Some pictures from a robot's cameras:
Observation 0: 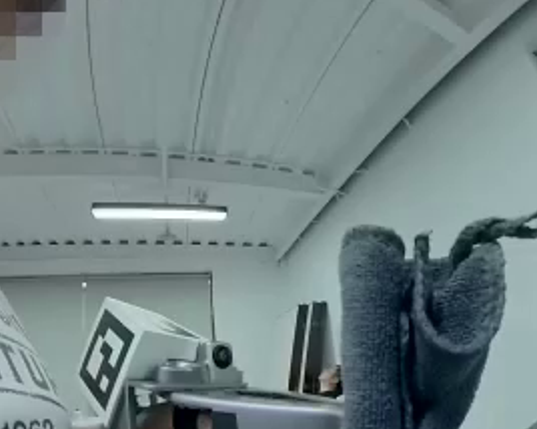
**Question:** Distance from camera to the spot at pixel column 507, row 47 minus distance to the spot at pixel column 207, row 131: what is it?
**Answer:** -1.23 m

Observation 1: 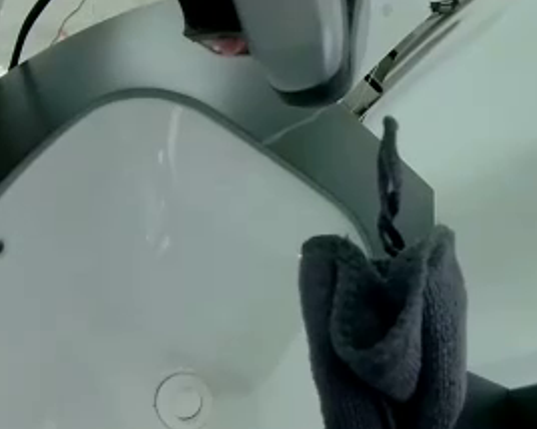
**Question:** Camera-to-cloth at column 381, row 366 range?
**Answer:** 0.07 m

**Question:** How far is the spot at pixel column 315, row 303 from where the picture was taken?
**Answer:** 0.09 m

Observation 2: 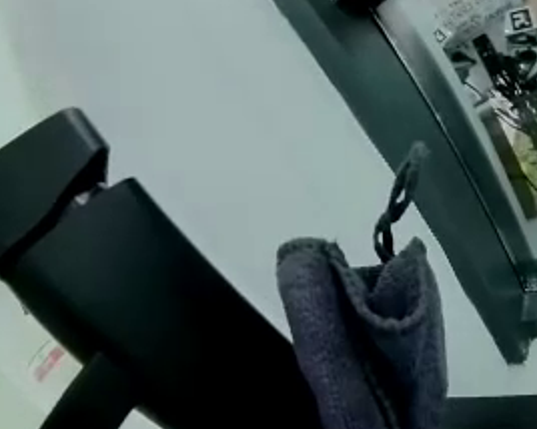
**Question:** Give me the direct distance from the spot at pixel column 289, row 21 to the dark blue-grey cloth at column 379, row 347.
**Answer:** 0.37 m

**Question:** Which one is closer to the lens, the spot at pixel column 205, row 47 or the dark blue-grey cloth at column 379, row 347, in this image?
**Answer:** the dark blue-grey cloth at column 379, row 347

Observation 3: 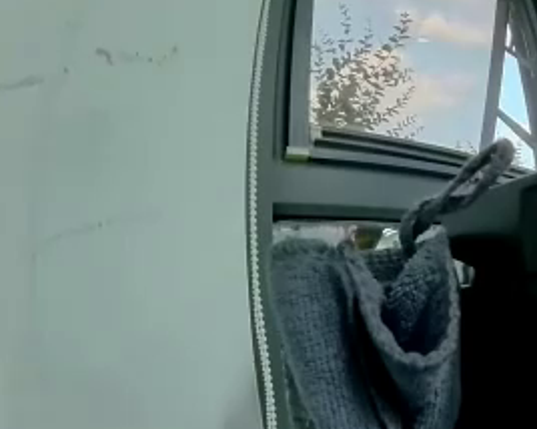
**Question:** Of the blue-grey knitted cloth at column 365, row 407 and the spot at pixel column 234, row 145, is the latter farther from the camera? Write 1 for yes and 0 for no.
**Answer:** 1

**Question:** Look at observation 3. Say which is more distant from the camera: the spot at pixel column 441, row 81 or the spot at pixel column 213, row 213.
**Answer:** the spot at pixel column 441, row 81

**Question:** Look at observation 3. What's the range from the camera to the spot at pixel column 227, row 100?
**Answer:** 0.17 m

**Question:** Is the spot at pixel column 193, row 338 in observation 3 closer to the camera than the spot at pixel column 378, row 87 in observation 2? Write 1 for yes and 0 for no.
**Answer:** 1

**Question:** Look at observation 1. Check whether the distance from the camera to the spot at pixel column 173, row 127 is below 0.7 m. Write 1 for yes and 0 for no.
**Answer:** 1

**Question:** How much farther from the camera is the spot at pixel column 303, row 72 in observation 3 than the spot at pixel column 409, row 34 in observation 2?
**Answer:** 0.11 m

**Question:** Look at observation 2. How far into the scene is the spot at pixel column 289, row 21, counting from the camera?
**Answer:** 0.34 m

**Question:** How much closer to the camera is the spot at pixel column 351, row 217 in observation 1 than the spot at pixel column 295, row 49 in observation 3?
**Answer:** 0.16 m

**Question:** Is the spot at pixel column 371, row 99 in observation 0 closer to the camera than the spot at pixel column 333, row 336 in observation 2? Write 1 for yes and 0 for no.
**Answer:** 0

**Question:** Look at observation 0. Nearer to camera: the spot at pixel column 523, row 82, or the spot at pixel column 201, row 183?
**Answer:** the spot at pixel column 523, row 82

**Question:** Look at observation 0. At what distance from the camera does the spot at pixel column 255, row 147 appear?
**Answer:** 2.89 m

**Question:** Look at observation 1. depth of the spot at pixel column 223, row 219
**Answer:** 0.29 m

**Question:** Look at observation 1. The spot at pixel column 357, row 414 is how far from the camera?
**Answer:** 0.07 m

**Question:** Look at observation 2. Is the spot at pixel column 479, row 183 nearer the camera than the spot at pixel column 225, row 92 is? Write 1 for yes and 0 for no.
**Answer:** 0

